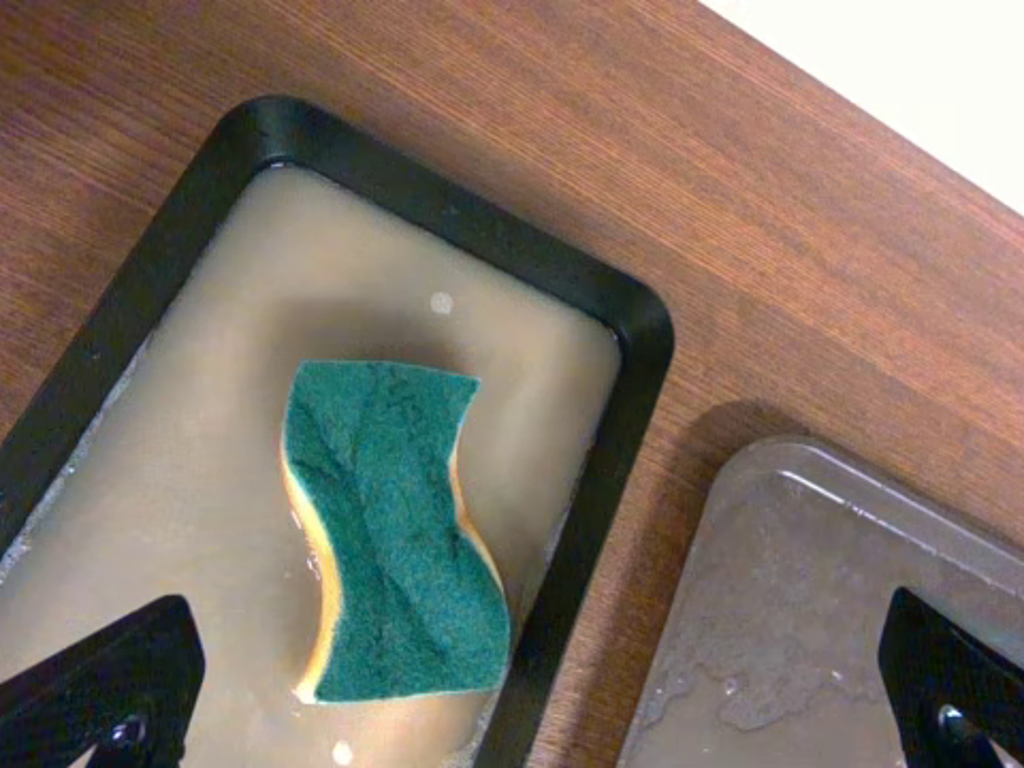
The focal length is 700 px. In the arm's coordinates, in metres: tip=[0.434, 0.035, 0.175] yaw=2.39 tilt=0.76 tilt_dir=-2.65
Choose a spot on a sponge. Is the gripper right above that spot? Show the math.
Sponge: at (412, 630)
Spot straight below the gripper: (412, 593)
Error right in the picture ≈ 0.001 m
Error up in the picture ≈ -0.013 m
Picture right, in the arm's axes = (cos(yaw), sin(yaw)) = (cos(2.39), sin(2.39)) = (-0.731, 0.683)
Picture up, in the arm's axes = (-sin(yaw), cos(yaw)) = (-0.683, -0.731)
Move = error right · picture right + error up · picture up = 0.001 · (-0.731, 0.683) + (-0.013) · (-0.683, -0.731) = (0.008, 0.010) m
Goal = tip + move = (0.434, 0.035) + (0.008, 0.010) = (0.442, 0.045) m
Length of the move = √(0.008² + 0.010²) = 0.013 m
Lined up (within 0.02 m)? 0.013 < 0.02, so yes
